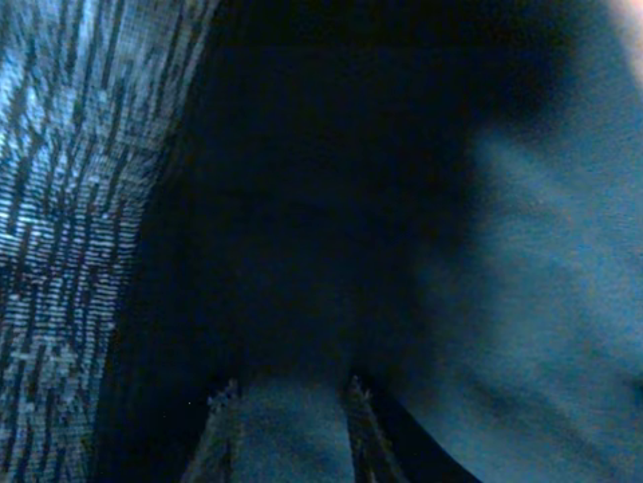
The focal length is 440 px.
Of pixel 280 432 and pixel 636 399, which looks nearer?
pixel 280 432

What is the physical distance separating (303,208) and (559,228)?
73 millimetres

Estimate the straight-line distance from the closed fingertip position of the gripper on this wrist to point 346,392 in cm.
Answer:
1.6

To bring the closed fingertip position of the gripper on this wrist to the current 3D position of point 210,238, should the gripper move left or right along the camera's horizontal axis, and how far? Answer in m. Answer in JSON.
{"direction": "left", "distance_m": 0.018}

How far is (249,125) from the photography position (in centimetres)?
9.4

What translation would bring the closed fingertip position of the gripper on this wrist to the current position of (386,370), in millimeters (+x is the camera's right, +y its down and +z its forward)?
(23, -1, 16)

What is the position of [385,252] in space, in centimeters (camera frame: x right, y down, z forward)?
(1.6, 0.3, 10.9)

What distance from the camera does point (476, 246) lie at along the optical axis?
0.386 feet

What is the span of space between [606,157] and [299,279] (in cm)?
8.7

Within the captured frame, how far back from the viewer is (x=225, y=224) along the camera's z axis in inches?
3.78

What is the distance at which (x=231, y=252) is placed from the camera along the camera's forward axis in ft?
0.317

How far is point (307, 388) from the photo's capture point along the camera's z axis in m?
0.102

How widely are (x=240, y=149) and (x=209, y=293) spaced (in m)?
0.032

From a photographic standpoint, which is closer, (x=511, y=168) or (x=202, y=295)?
(x=202, y=295)

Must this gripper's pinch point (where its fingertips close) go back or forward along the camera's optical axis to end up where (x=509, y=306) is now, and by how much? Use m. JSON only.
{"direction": "forward", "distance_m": 0.028}

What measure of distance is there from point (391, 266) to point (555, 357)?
0.189 ft

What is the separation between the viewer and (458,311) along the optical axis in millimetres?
118

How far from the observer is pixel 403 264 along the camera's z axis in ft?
0.365

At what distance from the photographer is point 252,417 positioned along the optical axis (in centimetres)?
9.9

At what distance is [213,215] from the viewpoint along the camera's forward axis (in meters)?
0.095

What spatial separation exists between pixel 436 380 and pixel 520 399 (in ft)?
0.092

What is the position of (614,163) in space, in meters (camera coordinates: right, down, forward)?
(0.077, -0.021, 0.118)

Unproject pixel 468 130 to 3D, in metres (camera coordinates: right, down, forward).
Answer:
(0.036, -0.028, 0.110)

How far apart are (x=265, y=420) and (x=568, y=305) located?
8.9 cm
